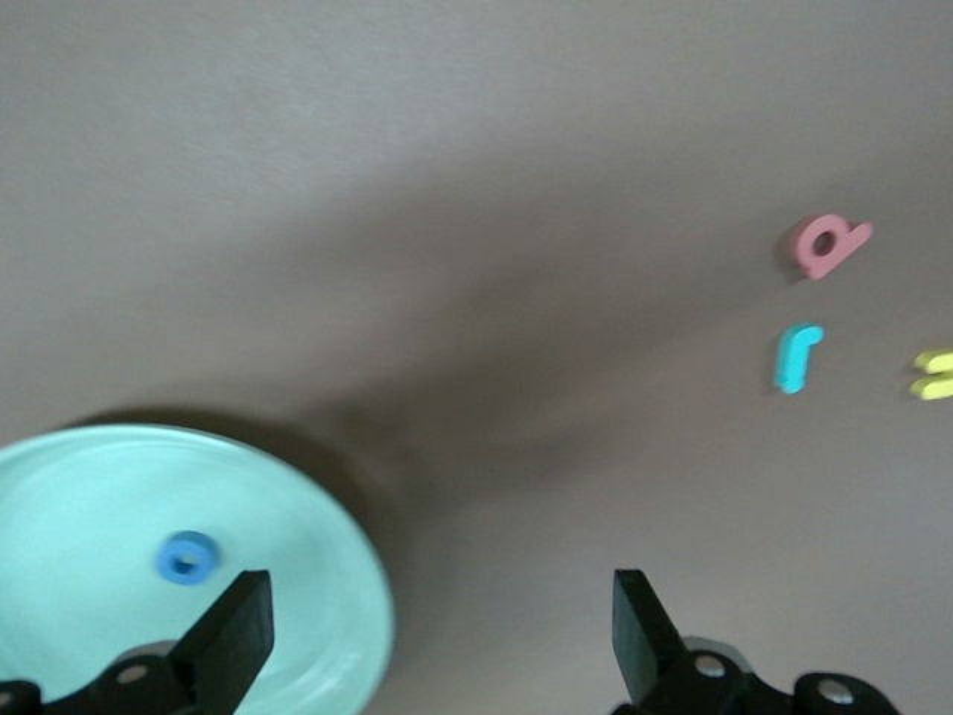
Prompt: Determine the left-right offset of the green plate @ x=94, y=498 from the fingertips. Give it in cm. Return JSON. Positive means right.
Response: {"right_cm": -15.5}

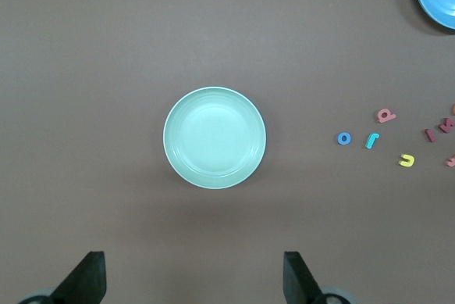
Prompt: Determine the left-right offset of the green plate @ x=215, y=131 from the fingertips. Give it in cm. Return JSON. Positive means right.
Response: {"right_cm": 1.0}

